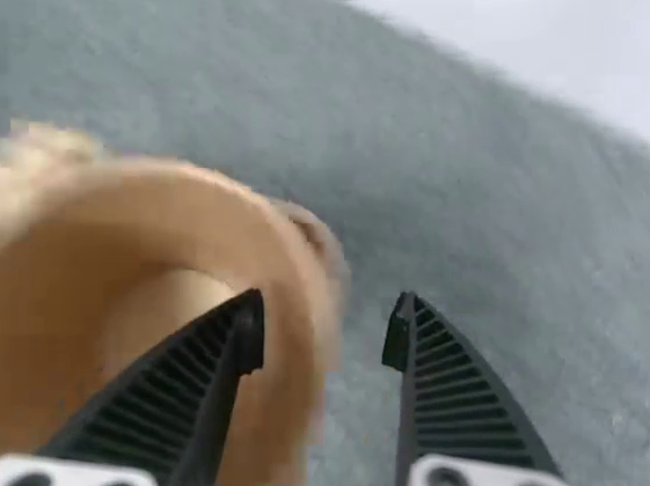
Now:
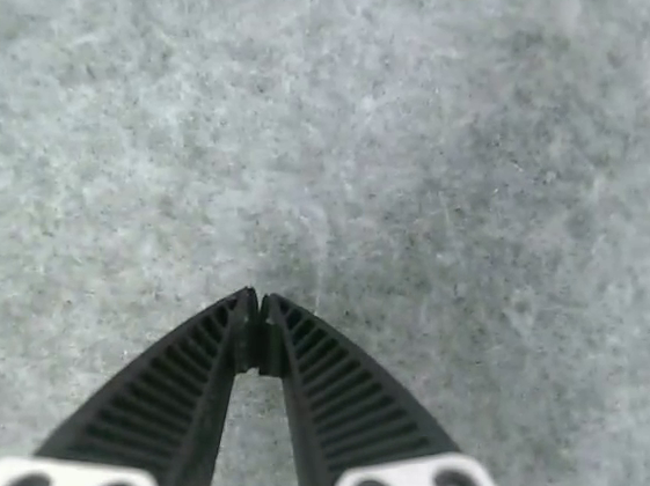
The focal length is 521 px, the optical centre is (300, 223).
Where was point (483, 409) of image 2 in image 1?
out of view
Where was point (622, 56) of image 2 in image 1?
out of view
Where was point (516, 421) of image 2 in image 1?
out of view
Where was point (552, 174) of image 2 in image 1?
out of view
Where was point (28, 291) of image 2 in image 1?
out of view
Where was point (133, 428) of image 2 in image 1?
on the gripper
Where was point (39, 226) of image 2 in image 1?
out of view
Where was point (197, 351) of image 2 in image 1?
on the gripper
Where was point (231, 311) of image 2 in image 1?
on the gripper
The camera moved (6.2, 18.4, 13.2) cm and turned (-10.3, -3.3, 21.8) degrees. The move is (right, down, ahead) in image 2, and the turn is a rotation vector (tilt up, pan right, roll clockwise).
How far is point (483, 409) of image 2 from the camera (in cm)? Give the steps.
In image 1: out of view, so can't triangulate
Depth by eye: about 13.8 cm
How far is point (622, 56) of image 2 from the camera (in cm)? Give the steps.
In image 1: out of view, so can't triangulate
Depth by eye: about 14.9 cm
